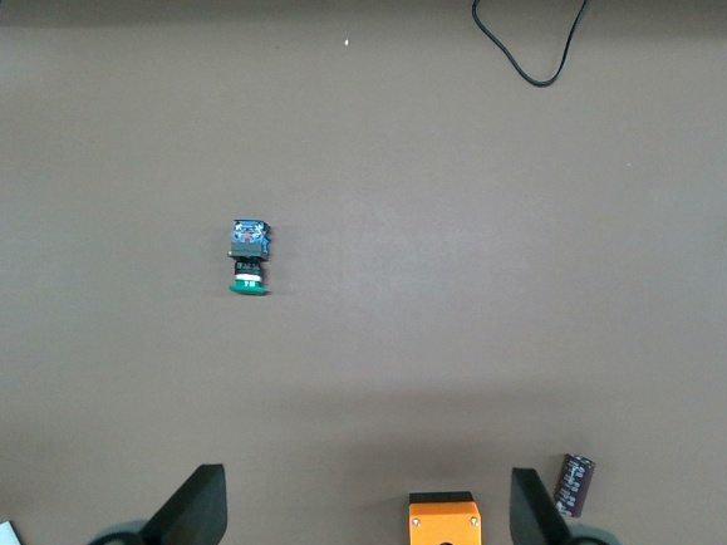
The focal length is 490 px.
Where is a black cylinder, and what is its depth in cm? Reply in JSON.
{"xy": [574, 485], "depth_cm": 52.6}
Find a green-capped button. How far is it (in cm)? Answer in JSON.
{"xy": [249, 259], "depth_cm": 52.9}
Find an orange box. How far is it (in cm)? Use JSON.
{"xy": [445, 543], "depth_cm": 49.4}
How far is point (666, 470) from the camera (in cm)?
55.2
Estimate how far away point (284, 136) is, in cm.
55.2
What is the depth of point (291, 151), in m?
0.552
